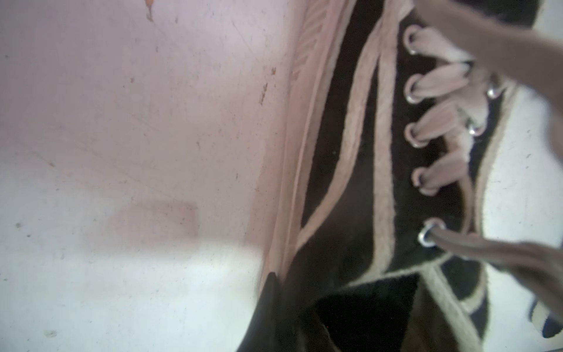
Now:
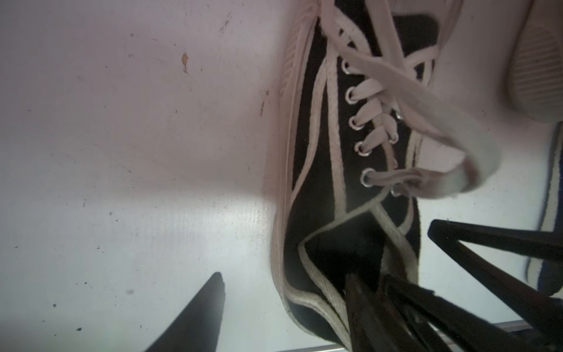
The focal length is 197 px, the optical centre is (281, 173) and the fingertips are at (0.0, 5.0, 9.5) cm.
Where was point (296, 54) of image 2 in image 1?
[329, 12]
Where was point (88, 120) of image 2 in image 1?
out of view
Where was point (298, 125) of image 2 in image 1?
[322, 127]
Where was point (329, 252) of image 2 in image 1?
[348, 314]
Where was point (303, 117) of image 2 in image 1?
[332, 114]
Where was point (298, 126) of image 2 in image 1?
[322, 128]
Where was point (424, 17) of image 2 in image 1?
out of view
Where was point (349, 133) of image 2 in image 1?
[405, 151]
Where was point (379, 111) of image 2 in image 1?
[455, 124]
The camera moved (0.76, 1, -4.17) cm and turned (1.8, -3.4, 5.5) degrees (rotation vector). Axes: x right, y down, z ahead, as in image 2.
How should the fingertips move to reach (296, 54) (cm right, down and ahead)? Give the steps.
In image 1: (329, 12)
Lens distortion: small
Corrected for the turn = (329, 12) rotated by (-1.8, 3.4, -5.5) degrees = (325, 16)
Disparity in y = 16 - 54 = -38 px
Pixels from centre = 16 - 173 = -157 px
Depth = (focal length · move down - pixels from centre · move ahead) / disparity = (197 · 1 - (-157) · (-4.17)) / (-38) = (197 - 654.69) / (-38) = -457.69 / (-38) = 12.0 cm
Right of the camera ≈ 0.9 cm
Down from the camera ≈ -6.8 cm
From the fingertips = (right, down, depth) - fingertips = (0.9, -6.8, 12.0) - (0.0, 5.0, 9.5) = (0.9, -11.8, 2.5) cm
Between the fingers? no
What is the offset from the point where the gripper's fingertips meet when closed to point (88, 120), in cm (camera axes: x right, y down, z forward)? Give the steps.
In image 1: out of view, so can't triangulate
Depth ≈ 12.4 cm
Right of the camera ≈ -12.2 cm
Down from the camera ≈ -3.1 cm
From the fingertips = (right, down, depth) - fingertips = (-12.2, -3.1, 12.4) - (0.0, 5.0, 9.5) = (-12.2, -8.1, 2.9) cm
Between the fingers? no
